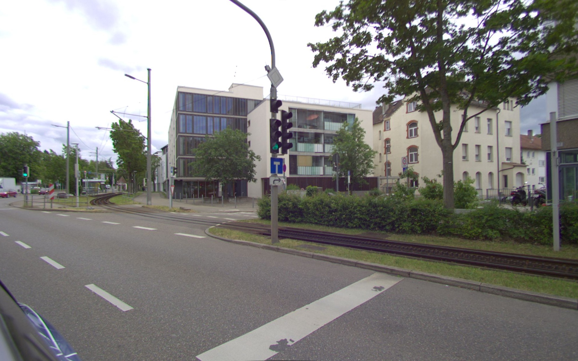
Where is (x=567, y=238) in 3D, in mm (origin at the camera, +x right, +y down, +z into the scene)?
(6597, 1327, 6997)

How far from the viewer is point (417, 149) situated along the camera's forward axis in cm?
4449

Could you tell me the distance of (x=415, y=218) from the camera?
9470 millimetres

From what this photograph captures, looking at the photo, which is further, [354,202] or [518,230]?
[354,202]

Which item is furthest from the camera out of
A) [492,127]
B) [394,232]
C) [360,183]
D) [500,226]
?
[492,127]

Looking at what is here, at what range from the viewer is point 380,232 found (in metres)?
9.94

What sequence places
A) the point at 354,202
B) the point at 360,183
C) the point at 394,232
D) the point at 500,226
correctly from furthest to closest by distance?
1. the point at 360,183
2. the point at 354,202
3. the point at 394,232
4. the point at 500,226

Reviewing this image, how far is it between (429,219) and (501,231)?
185 centimetres

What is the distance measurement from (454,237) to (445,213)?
70 centimetres

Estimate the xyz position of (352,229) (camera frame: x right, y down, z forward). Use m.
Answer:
(2.34, 1.68, 10.40)

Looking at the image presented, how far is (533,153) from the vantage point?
167 ft

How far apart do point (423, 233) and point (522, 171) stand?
4085 cm

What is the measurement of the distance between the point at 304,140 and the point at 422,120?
1656cm

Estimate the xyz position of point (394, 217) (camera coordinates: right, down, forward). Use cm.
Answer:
(353, 118, 967)

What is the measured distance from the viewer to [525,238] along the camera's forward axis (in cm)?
769

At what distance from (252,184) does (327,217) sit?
28.0 m

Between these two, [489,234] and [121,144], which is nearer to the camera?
[489,234]

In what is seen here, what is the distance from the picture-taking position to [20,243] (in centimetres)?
805

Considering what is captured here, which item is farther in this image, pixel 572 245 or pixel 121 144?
pixel 121 144

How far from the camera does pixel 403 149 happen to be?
42975 mm

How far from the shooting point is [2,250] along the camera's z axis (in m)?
7.10

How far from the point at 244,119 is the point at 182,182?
11595 mm

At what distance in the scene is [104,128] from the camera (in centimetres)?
2205
